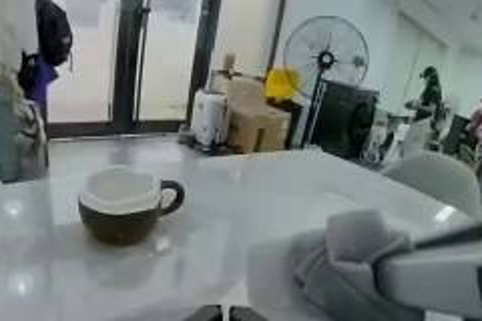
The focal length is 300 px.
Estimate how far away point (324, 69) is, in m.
2.69
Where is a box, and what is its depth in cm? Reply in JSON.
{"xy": [260, 129], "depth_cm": 266.2}
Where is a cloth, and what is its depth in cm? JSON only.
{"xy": [336, 257], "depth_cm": 16.7}
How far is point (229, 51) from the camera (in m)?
3.12
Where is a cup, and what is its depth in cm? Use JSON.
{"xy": [109, 211], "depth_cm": 30.6}
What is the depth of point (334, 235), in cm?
17.0
